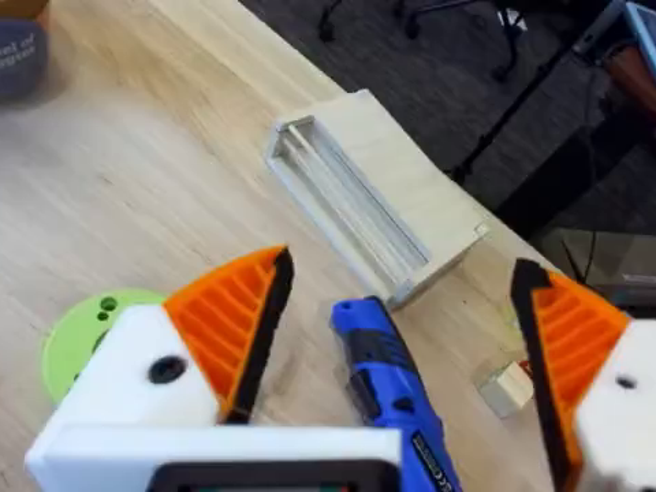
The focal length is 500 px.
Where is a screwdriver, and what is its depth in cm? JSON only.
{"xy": [388, 386], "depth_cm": 35.4}
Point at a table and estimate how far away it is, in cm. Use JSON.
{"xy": [71, 192], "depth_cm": 37.0}
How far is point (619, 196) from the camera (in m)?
2.32
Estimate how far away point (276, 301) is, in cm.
18.3
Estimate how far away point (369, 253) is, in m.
0.44
